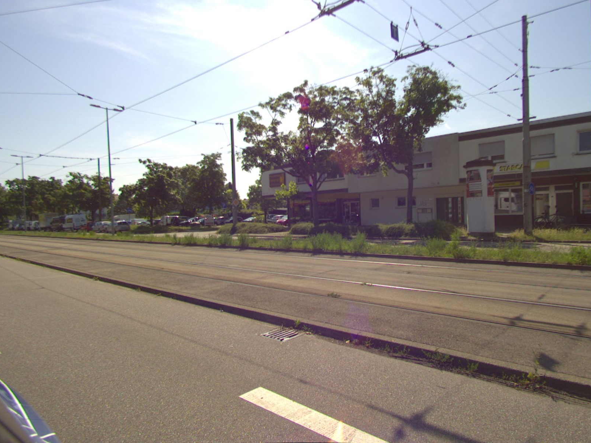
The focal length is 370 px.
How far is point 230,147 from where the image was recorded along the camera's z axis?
34.6 m

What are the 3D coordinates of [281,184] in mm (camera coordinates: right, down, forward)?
(-1452, -3914, 39554)

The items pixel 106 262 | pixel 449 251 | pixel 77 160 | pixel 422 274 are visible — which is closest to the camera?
pixel 422 274

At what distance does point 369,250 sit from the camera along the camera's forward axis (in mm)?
12769

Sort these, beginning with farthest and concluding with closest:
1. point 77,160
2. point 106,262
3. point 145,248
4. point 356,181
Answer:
point 356,181 → point 77,160 → point 145,248 → point 106,262

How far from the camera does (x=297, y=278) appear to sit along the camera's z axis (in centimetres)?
869

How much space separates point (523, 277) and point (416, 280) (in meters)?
2.28

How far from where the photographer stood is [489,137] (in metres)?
25.3

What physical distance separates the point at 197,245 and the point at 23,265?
7.20m

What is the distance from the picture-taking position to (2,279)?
434 inches

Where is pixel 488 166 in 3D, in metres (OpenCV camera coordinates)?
(10.40, -2.89, 19.40)

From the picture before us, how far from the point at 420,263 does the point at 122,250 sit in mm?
16074

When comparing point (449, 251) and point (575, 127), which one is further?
point (575, 127)

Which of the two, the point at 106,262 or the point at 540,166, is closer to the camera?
the point at 106,262

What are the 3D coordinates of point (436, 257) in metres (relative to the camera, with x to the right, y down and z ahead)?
(4.19, 1.02, 10.78)

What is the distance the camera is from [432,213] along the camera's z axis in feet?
99.2

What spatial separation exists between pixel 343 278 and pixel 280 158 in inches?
793

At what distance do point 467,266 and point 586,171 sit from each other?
59.8 ft

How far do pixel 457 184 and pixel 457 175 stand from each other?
0.63 m

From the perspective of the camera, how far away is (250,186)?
6867cm

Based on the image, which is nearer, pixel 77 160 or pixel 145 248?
pixel 145 248

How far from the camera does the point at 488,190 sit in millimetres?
19386

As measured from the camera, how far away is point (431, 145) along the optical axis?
2811 cm
